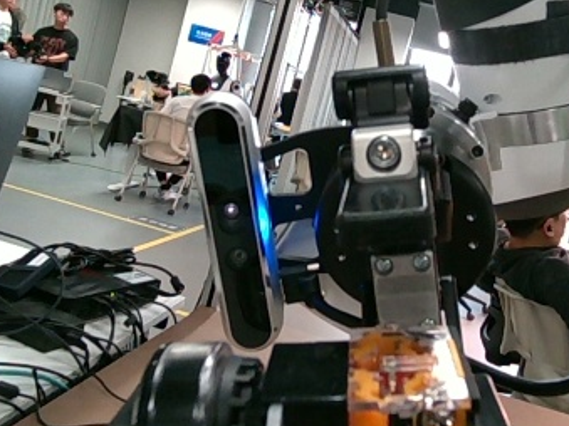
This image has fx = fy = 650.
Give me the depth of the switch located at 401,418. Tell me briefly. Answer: 123 millimeters, roughly.
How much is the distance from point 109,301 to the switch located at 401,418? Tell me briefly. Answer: About 1185 millimeters.
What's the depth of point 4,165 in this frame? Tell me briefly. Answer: I'd say 1209 millimeters.
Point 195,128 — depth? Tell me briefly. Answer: 206 millimeters.
